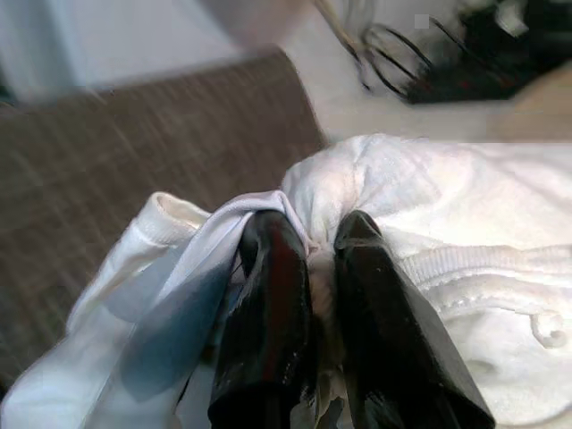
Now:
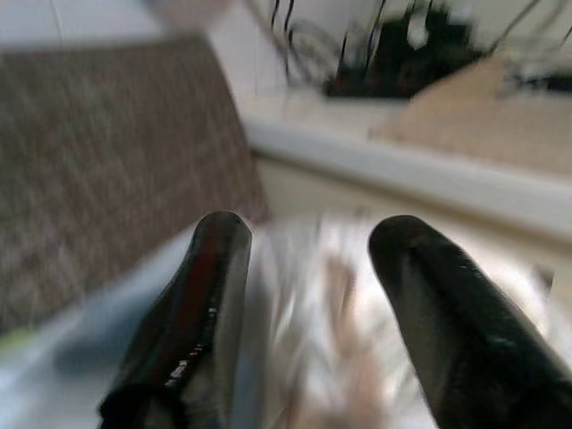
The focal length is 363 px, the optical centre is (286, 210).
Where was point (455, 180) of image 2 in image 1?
out of view
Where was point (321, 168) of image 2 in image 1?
hidden
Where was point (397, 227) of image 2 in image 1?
on the gripper
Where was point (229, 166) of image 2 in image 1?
hidden
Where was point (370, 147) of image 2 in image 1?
hidden
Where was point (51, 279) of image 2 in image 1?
hidden
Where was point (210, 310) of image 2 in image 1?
on the gripper
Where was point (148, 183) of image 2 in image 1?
hidden
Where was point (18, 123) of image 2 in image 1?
[113, 160]
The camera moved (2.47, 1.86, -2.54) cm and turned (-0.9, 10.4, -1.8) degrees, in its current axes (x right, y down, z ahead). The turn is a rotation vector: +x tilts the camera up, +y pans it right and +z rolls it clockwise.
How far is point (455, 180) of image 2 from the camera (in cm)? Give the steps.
In image 1: out of view, so can't triangulate
Depth by eye: about 33.6 cm
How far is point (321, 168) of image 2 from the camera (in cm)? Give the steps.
In image 1: hidden, so can't triangulate
Depth by eye: about 40.0 cm
